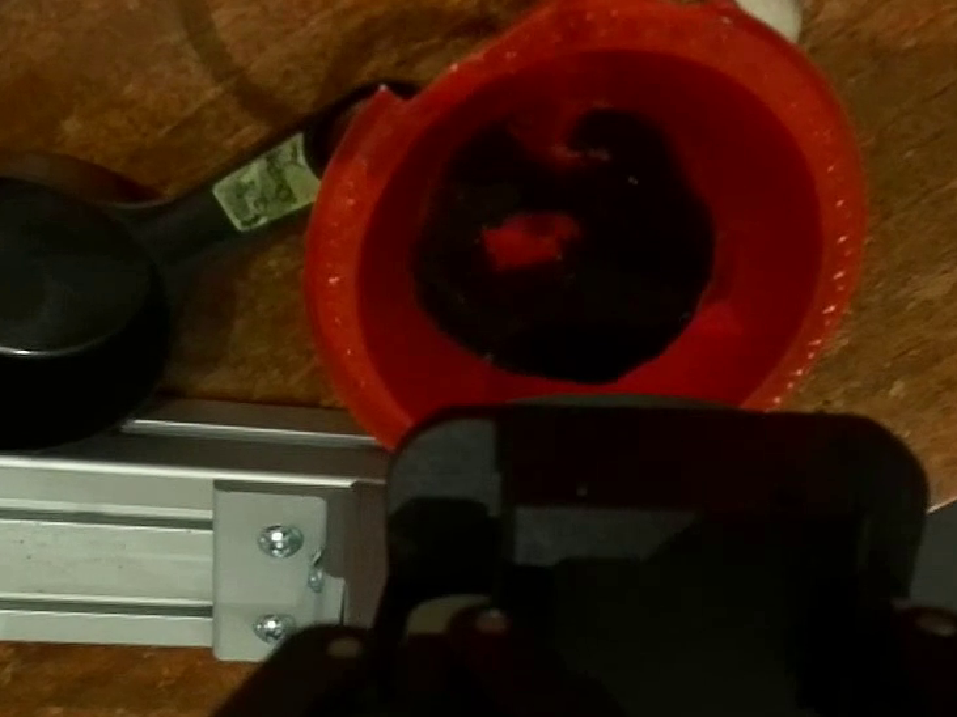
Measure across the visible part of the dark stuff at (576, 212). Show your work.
Physical span ≈ 8.4 cm
Edge pixels: (523, 374), (612, 108)
Span in pixels = √((612 - 523)² + (374 - 108)²) = 280 px
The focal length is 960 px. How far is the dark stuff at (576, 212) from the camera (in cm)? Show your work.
Depth = focal length · physical span / span in pixels = 960 · 8.4 / 280 = 28.8 cm
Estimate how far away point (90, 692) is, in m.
0.402
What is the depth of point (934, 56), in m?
0.275
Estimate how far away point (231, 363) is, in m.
0.311
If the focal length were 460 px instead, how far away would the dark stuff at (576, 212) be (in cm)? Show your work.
Depth = focal length · physical span / span in pixels = 460 · 8.4 / 280 = 13.8 cm
